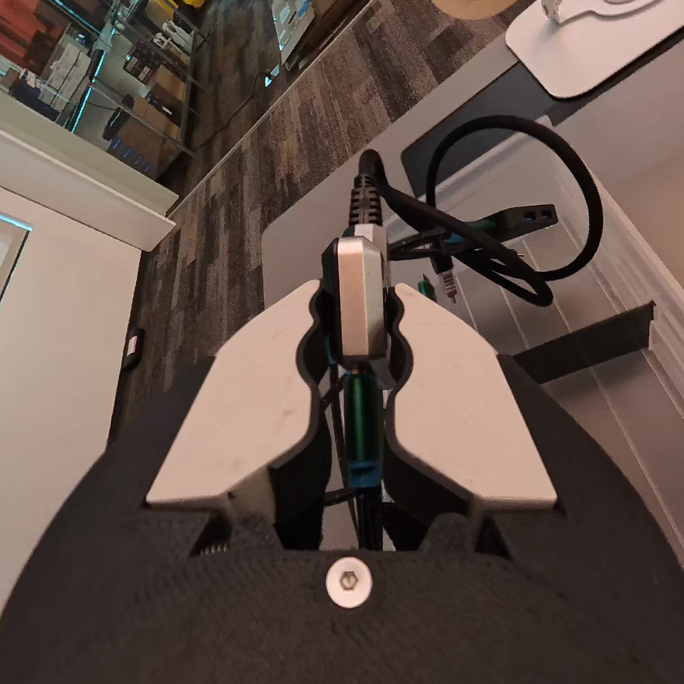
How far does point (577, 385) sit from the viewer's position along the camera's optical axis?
0.282 m

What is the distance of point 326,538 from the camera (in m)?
0.390

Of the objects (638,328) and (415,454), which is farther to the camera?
(638,328)

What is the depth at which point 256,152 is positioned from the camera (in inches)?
99.99

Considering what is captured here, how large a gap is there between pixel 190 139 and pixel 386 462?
4218 mm

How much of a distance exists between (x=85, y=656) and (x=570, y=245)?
366 mm

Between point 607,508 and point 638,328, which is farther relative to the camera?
point 638,328

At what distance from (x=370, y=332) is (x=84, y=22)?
14.280ft

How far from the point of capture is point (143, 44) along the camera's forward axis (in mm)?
3443

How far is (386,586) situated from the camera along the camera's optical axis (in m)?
0.052

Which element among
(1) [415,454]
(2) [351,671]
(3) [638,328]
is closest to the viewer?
(2) [351,671]

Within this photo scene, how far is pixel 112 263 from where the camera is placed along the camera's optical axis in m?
3.002

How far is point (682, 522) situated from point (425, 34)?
7.046 ft

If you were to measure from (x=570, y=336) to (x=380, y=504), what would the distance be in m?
0.171

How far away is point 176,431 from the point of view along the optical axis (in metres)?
0.078

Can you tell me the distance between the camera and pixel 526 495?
0.064 m

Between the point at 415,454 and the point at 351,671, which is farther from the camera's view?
the point at 415,454

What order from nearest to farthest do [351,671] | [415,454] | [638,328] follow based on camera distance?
1. [351,671]
2. [415,454]
3. [638,328]

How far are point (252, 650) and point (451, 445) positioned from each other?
0.140 ft

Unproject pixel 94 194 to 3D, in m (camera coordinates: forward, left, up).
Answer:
(2.755, 1.742, 1.054)

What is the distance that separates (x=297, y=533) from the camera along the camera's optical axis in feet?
1.213

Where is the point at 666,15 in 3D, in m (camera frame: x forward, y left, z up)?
(0.305, -0.287, 0.289)

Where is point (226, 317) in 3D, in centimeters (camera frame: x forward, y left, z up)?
(210.4, 61.3, 13.8)
